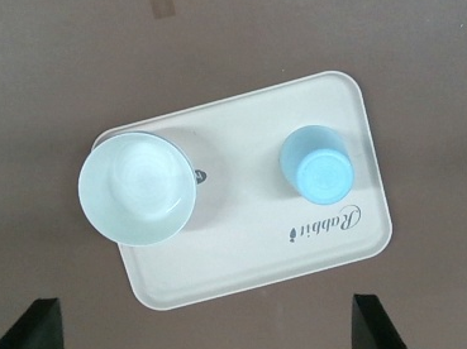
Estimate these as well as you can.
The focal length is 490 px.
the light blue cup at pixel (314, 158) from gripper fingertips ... 308 millimetres
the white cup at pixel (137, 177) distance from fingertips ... 386 millimetres
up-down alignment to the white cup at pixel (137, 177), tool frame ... down 33 millimetres
